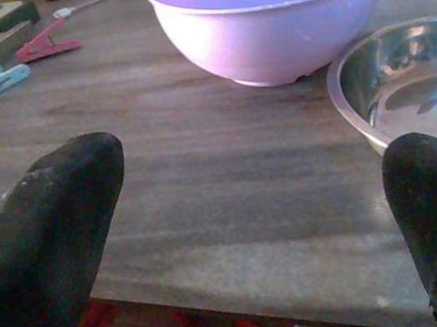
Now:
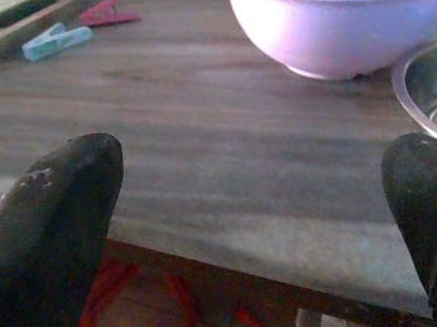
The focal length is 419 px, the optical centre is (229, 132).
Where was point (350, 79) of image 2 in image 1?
[293, 82]
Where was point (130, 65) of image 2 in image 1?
[71, 99]
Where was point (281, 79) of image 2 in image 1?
[224, 92]
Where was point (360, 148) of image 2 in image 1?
[306, 156]
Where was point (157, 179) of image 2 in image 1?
hidden
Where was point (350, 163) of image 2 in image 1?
[296, 174]
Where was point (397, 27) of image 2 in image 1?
[325, 27]
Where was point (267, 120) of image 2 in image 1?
[211, 140]
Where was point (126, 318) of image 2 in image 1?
out of view
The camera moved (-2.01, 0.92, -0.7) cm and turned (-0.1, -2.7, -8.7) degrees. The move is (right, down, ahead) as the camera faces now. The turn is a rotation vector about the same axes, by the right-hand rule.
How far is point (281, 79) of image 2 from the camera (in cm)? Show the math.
Match in image 1: (224, 92)
Lens distortion: small
With the camera's turn undone = (224, 92) rotated by (0.1, 2.7, 8.7) degrees = (250, 92)
Shift in x = 250 - 281 = -31 px
Pixels from centre = 250 - 229 = 21 px
Depth = (focal length · move right - pixels from centre · move ahead) / shift = (419 · (-2.01) - 21 · (-0.7)) / (-31) = (-842.19 - (-14.7)) / (-31) = -827.49 / (-31) = 26.7 cm
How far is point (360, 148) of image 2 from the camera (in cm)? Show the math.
Match in image 1: (306, 156)
Lens distortion: small
With the camera's turn undone = (306, 156) rotated by (0.1, 2.7, 8.7) degrees = (322, 168)
Shift in x = 322 - 360 = -38 px
Pixels from centre = 322 - 229 = 93 px
Depth = (focal length · move right - pixels from centre · move ahead) / shift = (419 · (-2.01) - 93 · (-0.7)) / (-38) = (-842.19 - (-65.1)) / (-38) = -777.09 / (-38) = 20.4 cm
